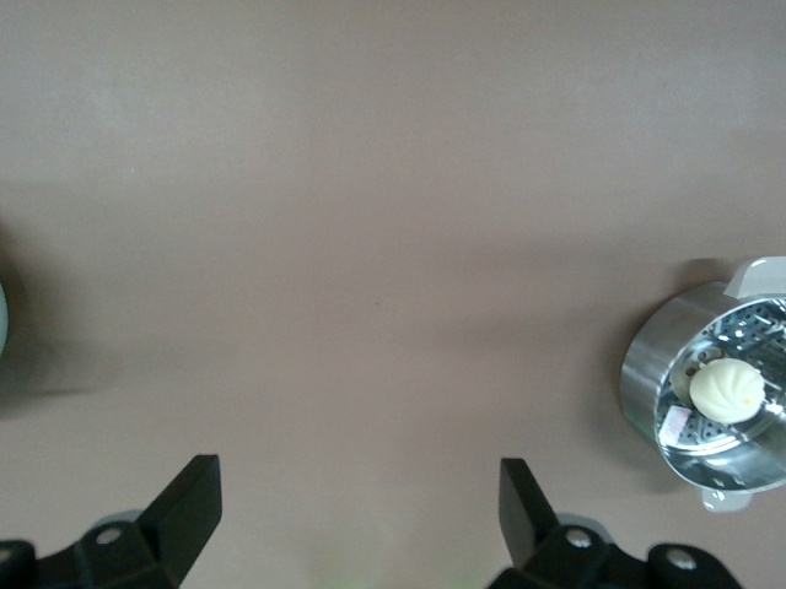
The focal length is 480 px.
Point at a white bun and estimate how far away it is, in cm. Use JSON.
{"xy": [725, 390], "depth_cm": 54.1}
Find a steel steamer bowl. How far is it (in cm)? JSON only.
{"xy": [650, 368], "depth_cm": 52.2}
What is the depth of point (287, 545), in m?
0.63
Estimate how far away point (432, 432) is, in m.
0.59
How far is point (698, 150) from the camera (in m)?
0.52
